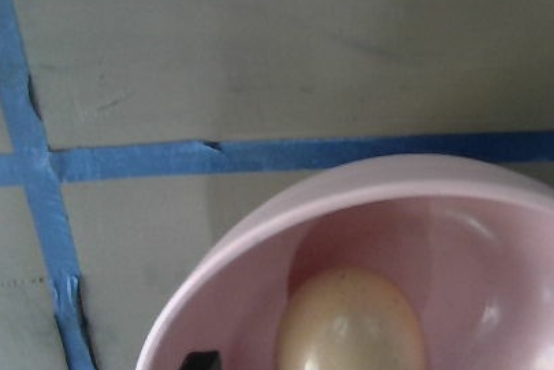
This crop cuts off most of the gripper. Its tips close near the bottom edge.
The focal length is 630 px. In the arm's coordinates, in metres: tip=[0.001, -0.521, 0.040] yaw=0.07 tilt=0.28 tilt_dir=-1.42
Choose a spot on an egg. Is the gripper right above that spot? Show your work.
Egg: at (350, 341)
Spot straight below the gripper: (406, 335)
Offset right in the picture ~ -0.015 m
Offset up in the picture ~ 0.000 m
Picture right, in the arm's axes = (cos(yaw), sin(yaw)) = (cos(0.07), sin(0.07)) = (0.998, 0.070)
Picture up, in the arm's axes = (-sin(yaw), cos(yaw)) = (-0.070, 0.998)
Move = offset right * picture right + offset up * picture up = -0.015 * (0.998, 0.070) + 0.000 * (-0.070, 0.998) = (-0.015, -0.001) m
New position = tip + move = (0.001, -0.521) + (-0.015, -0.001) = (-0.014, -0.522) m
Length of the move = sqrt((-0.015)**2 + (-0.001)**2) = 0.015 m
Lined up (within 0.02 m)? 0.015 < 0.02, so yes
